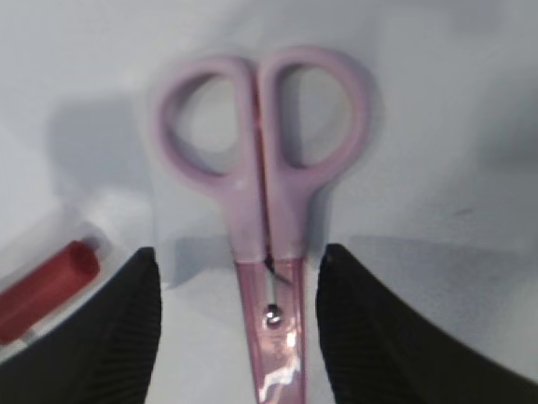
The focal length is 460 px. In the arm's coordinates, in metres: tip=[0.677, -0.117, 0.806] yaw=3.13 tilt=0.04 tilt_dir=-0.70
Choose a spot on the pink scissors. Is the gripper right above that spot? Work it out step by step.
Pink scissors: pixel (263, 199)
Where the gripper would land: (237, 253)
Offset right in the picture ≈ 0.007 m
Offset up in the picture ≈ 0.015 m
Picture right, in the arm's axes = (cos(yaw), sin(yaw)) = (cos(3.13), sin(3.13)) = (-1.000, 0.012)
Picture up, in the arm's axes = (-sin(yaw), cos(yaw)) = (-0.012, -1.000)
Move = offset right × picture right + offset up × picture up = 0.007 × (-1.000, 0.012) + 0.015 × (-0.012, -1.000) = (-0.007, -0.015) m
Target = tip + move = (0.677, -0.117) + (-0.007, -0.015) = (0.670, -0.132) m
Distance to move = √((-0.007)² + (-0.015)²) = 0.017 m
Lined up (within 0.02 m)? 0.017 < 0.02, so yes
